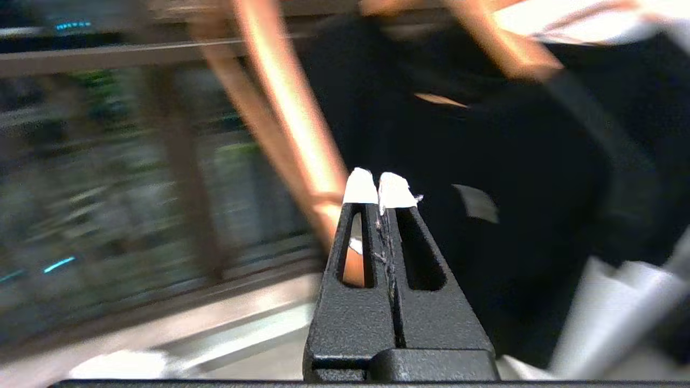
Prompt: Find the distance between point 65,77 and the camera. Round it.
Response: It's 66 centimeters away.

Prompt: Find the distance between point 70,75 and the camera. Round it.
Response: It's 66 centimeters away.

